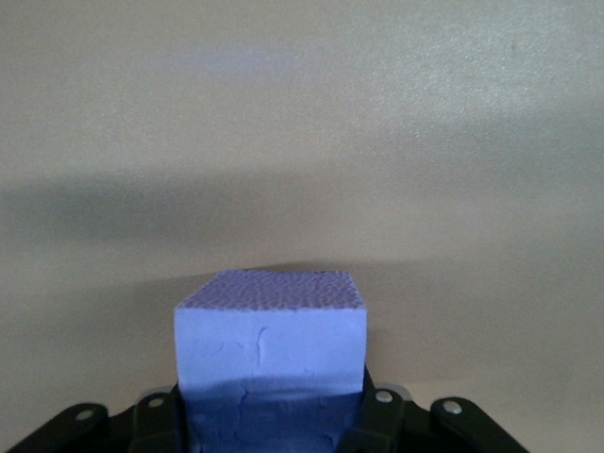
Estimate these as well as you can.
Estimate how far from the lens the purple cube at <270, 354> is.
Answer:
About 11.5 cm.
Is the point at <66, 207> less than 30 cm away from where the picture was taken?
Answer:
Yes.
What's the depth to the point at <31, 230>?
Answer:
About 16.2 cm.
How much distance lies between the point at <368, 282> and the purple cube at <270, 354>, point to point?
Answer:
About 6.7 cm.
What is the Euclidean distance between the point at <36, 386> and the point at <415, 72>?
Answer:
About 22.6 cm.
